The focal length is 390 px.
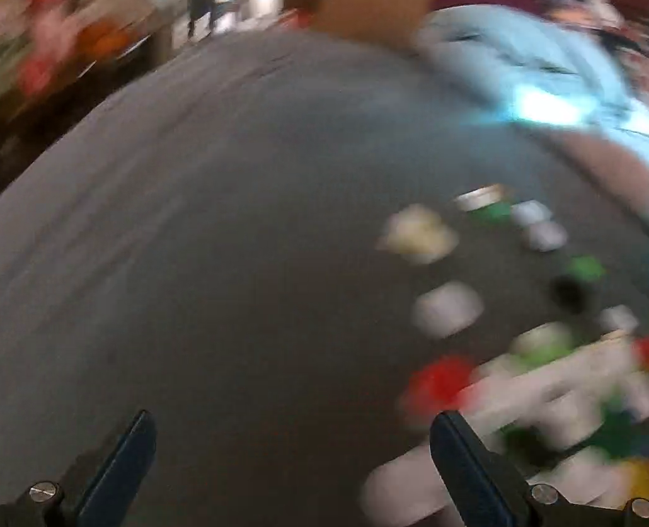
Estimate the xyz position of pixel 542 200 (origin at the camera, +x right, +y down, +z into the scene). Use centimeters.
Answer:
(29.3, -9.1, 45.8)

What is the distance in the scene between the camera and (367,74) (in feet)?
2.405

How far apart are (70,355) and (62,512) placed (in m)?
0.162

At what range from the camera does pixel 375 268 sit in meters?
0.283

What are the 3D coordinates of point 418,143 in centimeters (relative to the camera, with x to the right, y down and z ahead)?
(12.5, -16.1, 49.1)

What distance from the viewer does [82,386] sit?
0.561ft

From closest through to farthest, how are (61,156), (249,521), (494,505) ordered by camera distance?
(494,505) < (249,521) < (61,156)

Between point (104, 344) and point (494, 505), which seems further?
point (104, 344)

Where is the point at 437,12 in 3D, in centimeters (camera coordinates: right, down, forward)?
(30.0, -65.2, 81.8)

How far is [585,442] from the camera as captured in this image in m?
0.167

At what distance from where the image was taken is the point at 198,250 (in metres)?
0.266

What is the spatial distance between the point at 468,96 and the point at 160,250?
2.550ft

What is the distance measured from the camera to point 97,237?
26.0 cm

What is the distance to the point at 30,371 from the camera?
6.62 inches

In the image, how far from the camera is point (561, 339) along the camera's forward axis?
25.2 centimetres

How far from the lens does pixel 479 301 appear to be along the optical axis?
0.280 m

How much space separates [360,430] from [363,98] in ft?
1.805

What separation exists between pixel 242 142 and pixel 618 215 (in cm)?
59.4

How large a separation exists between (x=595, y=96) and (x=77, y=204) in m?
1.198

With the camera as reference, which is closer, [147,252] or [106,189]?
[147,252]

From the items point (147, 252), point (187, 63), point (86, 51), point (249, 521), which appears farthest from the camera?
point (86, 51)

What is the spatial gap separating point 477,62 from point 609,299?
26.24 inches

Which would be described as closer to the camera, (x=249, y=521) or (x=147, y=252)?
(x=249, y=521)
